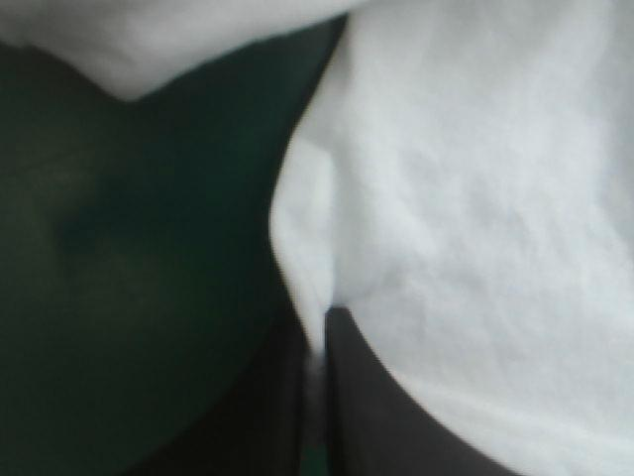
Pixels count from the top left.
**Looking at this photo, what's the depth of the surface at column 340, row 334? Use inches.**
Approximately 3.9 in.

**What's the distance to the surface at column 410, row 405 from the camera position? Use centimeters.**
Approximately 7.5 cm.

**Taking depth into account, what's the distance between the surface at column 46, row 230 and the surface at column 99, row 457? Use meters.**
Approximately 0.064 m.

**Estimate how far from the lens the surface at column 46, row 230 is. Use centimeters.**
Approximately 10.6 cm.

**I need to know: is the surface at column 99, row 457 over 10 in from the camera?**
No.

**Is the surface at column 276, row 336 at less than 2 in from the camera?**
No.

